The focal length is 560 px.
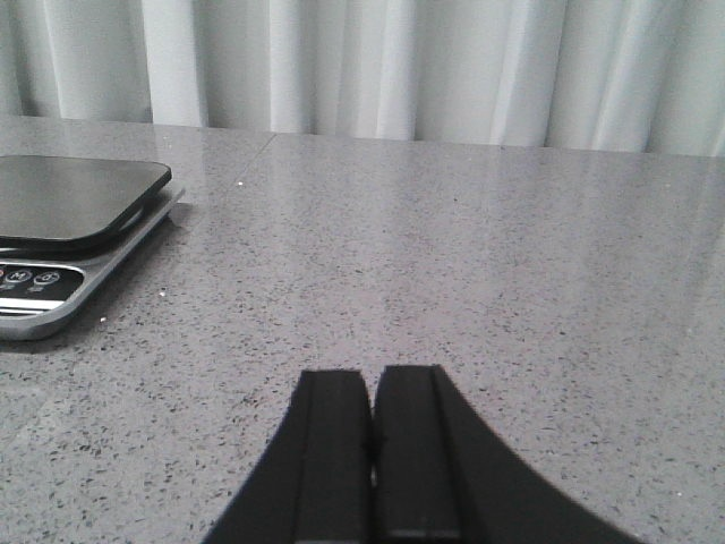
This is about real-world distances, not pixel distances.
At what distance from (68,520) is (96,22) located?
65.3cm

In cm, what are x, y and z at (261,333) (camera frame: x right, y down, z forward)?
(-5.1, 3.9, 29.3)

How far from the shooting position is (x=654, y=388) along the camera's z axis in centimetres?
26.8

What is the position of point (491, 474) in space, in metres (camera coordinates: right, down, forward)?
(0.017, 0.028, 0.074)

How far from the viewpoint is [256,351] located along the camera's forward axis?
27.8cm

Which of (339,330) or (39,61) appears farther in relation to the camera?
(39,61)

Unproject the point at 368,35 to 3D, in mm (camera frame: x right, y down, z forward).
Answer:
(12, -265, 667)

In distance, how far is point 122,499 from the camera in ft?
0.647

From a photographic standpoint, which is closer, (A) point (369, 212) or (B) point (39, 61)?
(A) point (369, 212)

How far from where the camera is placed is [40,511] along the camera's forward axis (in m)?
0.191

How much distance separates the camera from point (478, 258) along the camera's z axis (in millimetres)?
388

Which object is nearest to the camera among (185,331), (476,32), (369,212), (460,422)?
(460,422)

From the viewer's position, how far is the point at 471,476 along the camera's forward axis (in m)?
0.074

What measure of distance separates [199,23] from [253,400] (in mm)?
551

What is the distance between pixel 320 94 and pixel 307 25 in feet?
0.265

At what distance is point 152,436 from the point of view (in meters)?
0.224

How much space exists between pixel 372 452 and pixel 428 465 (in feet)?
0.034

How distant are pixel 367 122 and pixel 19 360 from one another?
0.523 m

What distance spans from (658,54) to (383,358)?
22.19 inches

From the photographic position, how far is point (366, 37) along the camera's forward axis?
669 mm

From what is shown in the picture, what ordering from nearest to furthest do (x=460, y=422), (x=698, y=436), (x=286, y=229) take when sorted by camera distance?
1. (x=460, y=422)
2. (x=698, y=436)
3. (x=286, y=229)

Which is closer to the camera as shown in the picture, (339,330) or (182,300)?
(339,330)

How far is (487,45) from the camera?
665 millimetres
